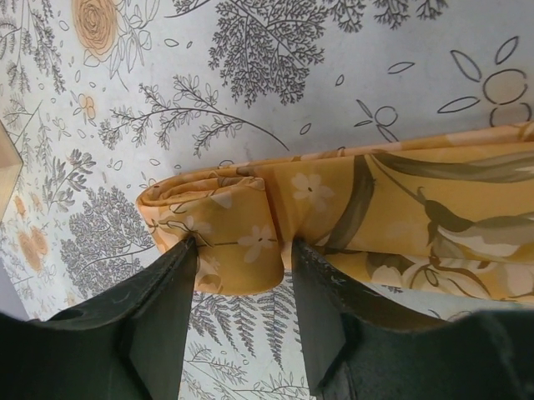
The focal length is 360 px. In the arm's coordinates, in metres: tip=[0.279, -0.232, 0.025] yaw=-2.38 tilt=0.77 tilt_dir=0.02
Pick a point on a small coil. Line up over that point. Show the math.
Small coil: at (227, 221)
Where the gripper would land: (243, 248)
Gap right in the image ≈ -0.001 m
Gap up in the image ≈ 0.015 m
Image right, in the arm's axes = (cos(yaw), sin(yaw)) = (cos(-2.38), sin(-2.38)) = (-0.724, -0.690)
Image up, in the arm's axes = (-sin(yaw), cos(yaw)) = (0.690, -0.724)
Move = gap right × image right + gap up × image up = -0.001 × (-0.724, -0.690) + 0.015 × (0.690, -0.724) = (0.011, -0.010) m
Target = tip + move = (0.279, -0.232) + (0.011, -0.010) = (0.290, -0.242) m
Length of the move = √(0.011² + (-0.010)²) = 0.015 m
Lined up before the move (within 0.02 m)? 0.015 < 0.02, so yes
